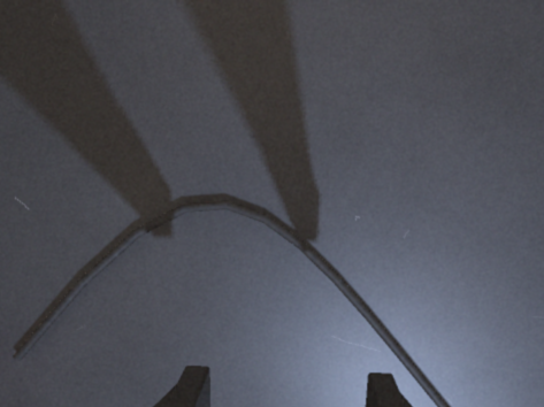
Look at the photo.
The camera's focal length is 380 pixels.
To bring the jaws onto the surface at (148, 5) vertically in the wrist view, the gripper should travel 11 cm up.
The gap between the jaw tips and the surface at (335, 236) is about 6 cm.
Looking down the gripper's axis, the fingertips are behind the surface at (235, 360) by 5 cm.
